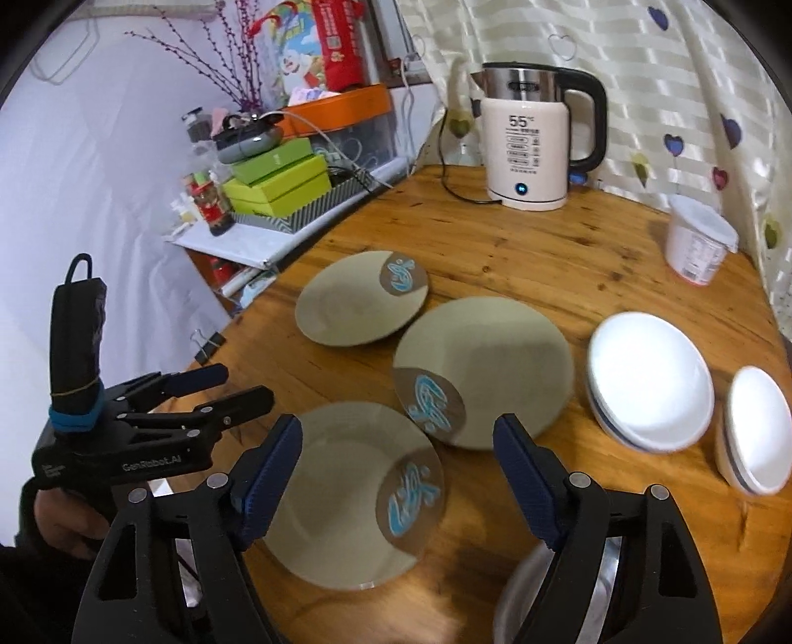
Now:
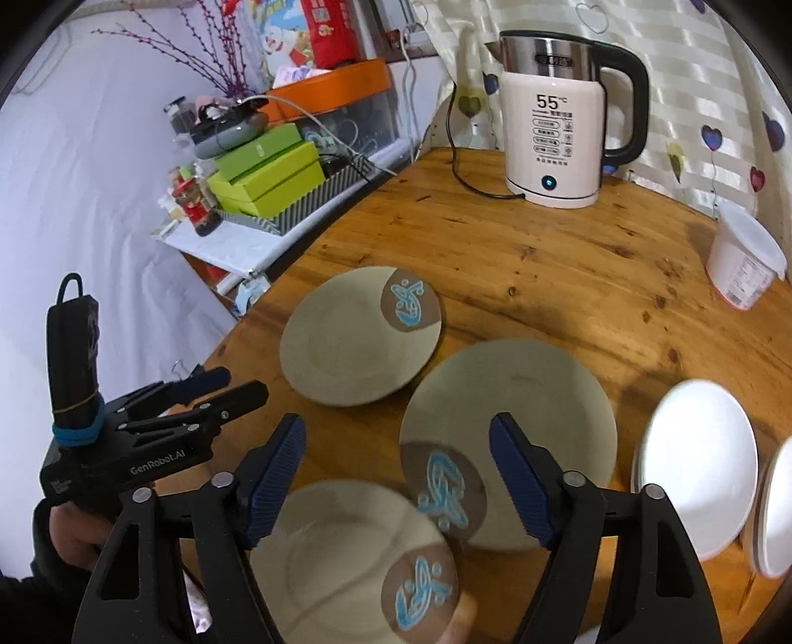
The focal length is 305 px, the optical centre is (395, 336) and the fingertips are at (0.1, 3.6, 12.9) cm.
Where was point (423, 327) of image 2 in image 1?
[413, 291]
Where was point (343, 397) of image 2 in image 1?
[345, 340]
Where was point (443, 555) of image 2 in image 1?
[430, 458]
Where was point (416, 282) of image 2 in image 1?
[409, 260]
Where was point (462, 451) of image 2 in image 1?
[443, 376]
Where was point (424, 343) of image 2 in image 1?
[413, 301]
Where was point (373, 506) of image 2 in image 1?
[370, 421]
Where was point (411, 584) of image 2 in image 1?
[402, 490]
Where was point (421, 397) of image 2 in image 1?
[410, 336]
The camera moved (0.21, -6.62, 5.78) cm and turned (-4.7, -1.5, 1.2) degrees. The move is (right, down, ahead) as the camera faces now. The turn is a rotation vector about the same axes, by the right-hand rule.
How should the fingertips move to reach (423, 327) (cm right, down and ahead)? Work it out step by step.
Same point in image 1: (413, 291)
Lens distortion: small
Without the rotation = (413, 291) rotated by (4.7, 1.5, -1.2) degrees = (420, 264)
Shift in y = 264 − 327 = -63 px
Pixels from centre = 264 − 336 = -72 px
Depth = (focal length × move down − pixels from centre × move ahead) / shift = (305 × (-6.62) − (-72) × 5.78) / (-63) = (-2019.1 − (-416.16)) / (-63) = -1602.94 / (-63) = 25.4 cm
Right of the camera = (x − centre x) × depth / focal length = (423 − 395) × 25.4 / 305 = 2.3 cm
Down from the camera = (y − centre y) × depth / focal length = (327 − 336) × 25.4 / 305 = -0.7 cm
Offset = (right, down, depth) − fingertips = (2.3, -0.7, 25.4) − (0.1, 3.6, 12.9) = (2.2, -4.3, 12.5) cm
Would the fingertips close on that exact spot? no
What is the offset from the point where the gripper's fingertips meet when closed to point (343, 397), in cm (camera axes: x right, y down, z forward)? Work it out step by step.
Same point in image 1: (345, 340)
Lens distortion: small
Without the rotation = (345, 340) rotated by (4.7, 1.5, -1.2) degrees = (353, 316)
Shift in y = 316 − 397 = -81 px
Pixels from centre = 316 − 336 = -20 px
Depth = (focal length × move down − pixels from centre × move ahead) / shift = (305 × (-6.62) − (-20) × 5.78) / (-81) = (-2019.1 − (-115.6)) / (-81) = -1903.5 / (-81) = 23.5 cm
Right of the camera = (x − centre x) × depth / focal length = (343 − 395) × 23.5 / 305 = -4.0 cm
Down from the camera = (y − centre y) × depth / focal length = (397 − 336) × 23.5 / 305 = 4.7 cm
Offset = (right, down, depth) − fingertips = (-4.0, 4.7, 23.5) − (0.1, 3.6, 12.9) = (-4.1, 1.1, 10.6) cm
Would the fingertips close on that exact spot? no
